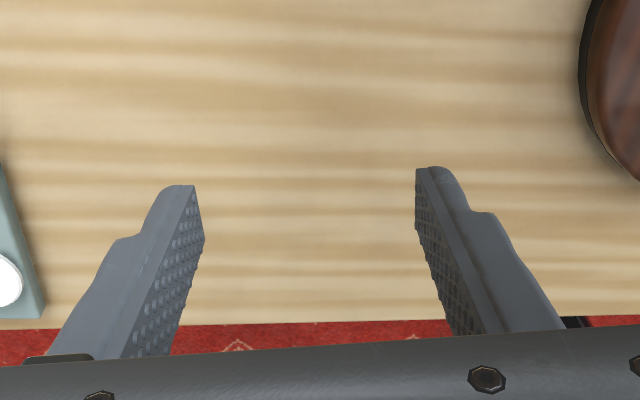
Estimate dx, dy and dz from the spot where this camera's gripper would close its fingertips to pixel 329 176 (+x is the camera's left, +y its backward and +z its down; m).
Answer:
(-0.008, -0.078, -0.012)

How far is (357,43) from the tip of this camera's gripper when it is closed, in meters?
0.077

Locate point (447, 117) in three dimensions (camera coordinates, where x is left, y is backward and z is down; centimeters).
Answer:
(-5.4, -22.7, -3.5)

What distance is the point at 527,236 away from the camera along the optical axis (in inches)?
10.59

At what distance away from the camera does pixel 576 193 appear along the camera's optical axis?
0.255 metres

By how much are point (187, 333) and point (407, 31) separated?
1.397 metres

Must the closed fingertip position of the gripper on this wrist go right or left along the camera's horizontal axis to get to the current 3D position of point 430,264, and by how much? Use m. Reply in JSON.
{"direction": "right", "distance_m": 0.034}

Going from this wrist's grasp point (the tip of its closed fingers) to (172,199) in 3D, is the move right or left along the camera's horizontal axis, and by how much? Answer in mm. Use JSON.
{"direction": "left", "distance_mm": 37}

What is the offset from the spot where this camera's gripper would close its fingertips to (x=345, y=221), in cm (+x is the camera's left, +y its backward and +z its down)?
(-1.6, -9.3, 0.9)

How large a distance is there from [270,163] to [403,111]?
0.201 feet

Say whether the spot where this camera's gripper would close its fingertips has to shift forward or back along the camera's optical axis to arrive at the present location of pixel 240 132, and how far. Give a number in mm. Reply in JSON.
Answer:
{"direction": "forward", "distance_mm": 62}

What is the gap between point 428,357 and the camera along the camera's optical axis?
2.88 inches

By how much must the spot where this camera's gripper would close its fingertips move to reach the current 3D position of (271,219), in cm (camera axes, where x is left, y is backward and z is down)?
(1.9, -9.0, 0.8)

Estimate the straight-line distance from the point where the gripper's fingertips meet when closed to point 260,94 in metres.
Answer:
0.072

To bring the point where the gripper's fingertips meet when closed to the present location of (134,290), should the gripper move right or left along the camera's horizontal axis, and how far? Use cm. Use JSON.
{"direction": "left", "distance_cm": 3.5}

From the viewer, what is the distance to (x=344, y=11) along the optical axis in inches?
7.85

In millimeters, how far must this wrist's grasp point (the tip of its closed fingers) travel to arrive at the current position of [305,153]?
73

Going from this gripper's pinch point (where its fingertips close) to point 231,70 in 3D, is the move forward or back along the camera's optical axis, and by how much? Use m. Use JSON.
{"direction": "forward", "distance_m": 0.046}

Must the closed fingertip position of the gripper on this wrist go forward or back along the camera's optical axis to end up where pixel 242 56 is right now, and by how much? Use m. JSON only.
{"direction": "forward", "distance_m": 0.043}

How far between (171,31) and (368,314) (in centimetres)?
17.8
